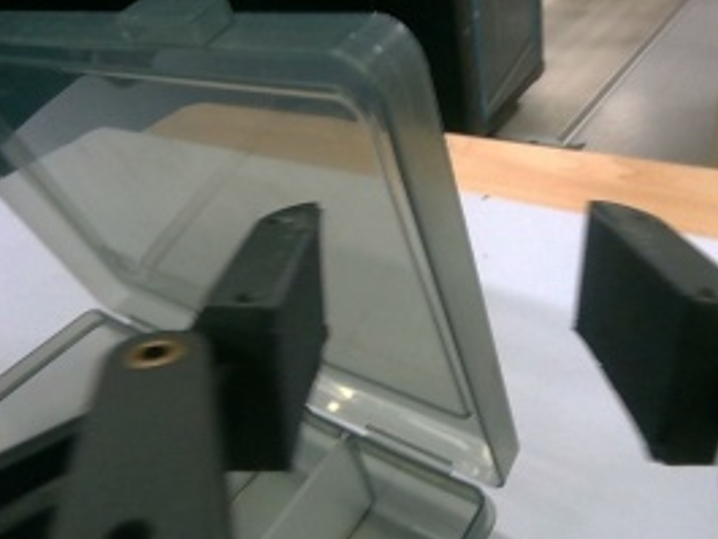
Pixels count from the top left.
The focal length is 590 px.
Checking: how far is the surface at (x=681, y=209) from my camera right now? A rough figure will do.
0.33 metres
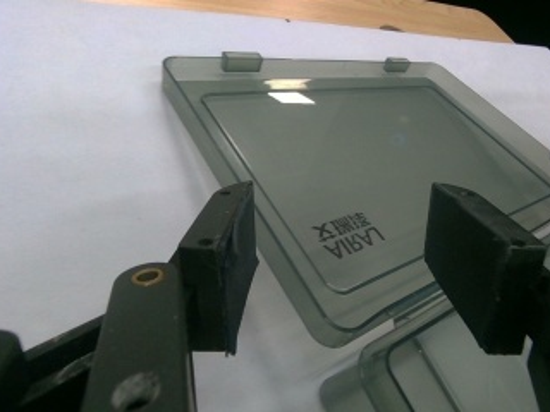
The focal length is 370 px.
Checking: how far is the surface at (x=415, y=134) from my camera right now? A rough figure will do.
0.22 metres
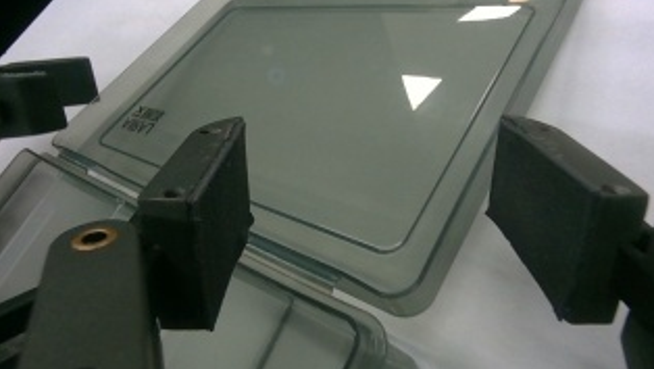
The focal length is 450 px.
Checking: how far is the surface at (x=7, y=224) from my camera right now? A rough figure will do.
0.21 metres
